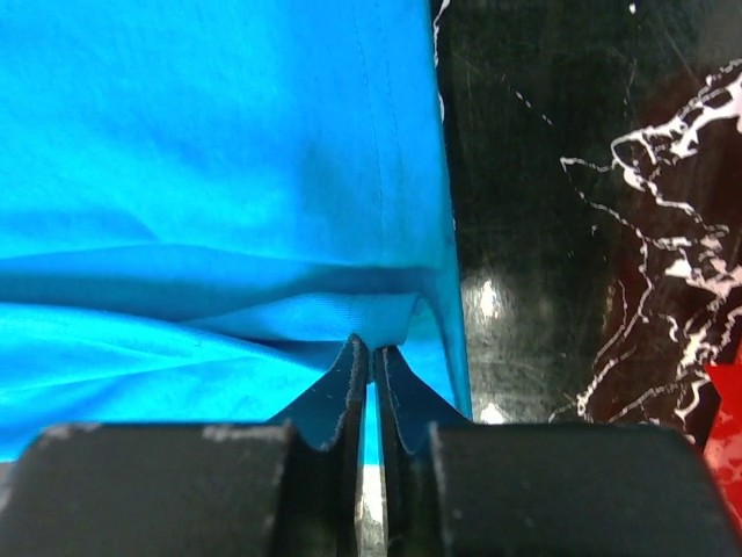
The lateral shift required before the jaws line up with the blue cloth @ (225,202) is 0.05 metres left.
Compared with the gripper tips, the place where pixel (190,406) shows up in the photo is lower.
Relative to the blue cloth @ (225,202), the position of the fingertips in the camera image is lower.
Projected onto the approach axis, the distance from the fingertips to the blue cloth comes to 0.03 metres.
